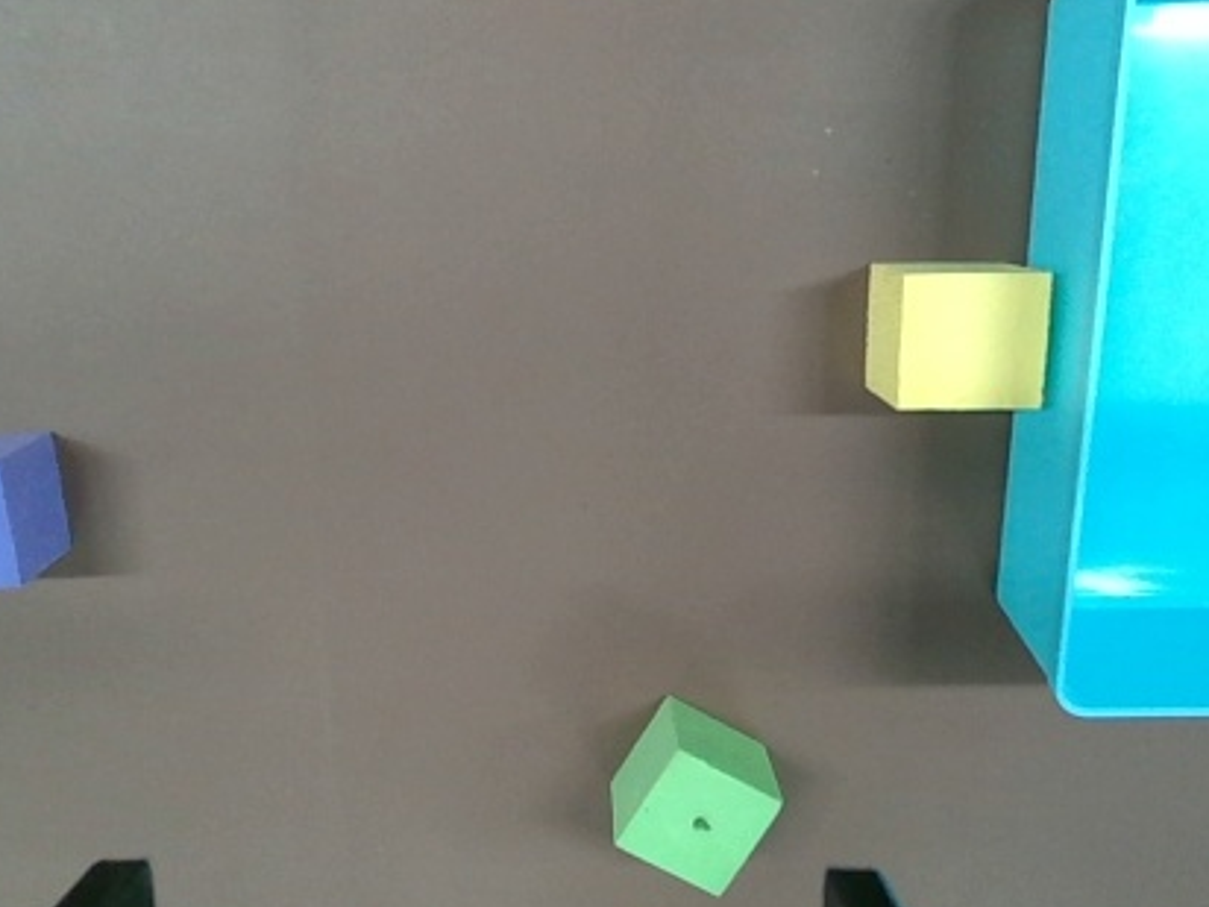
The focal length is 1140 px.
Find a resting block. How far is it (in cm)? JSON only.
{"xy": [694, 791], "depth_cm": 54.5}
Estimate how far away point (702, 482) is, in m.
0.57
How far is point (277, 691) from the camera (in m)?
0.59
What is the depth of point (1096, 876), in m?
0.62
